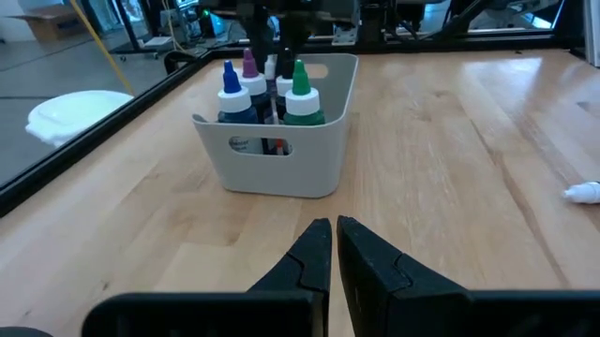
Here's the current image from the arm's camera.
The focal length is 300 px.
Prompt: What depth would a depth sensor at the camera report for the spot at <244, 112> (mm)? Digits only.
Response: 259

Prompt: What depth would a depth sensor at the camera report for the spot at <67, 118> (mm)? Digits only.
Response: 1085

Prompt: What depth would a depth sensor at the camera report for the spot at <337, 191> (mm)? Digits only.
Response: 297

Prompt: What depth would a depth sensor at the camera report for the spot at <121, 148> (mm)? Digits only.
Response: 406

Prompt: What depth would a depth sensor at the camera report for the spot at <235, 109> (mm)? Digits only.
Response: 255

Prompt: What depth would a depth sensor at the camera report for the spot at <139, 63> (mm)? Digits only.
Response: 3707

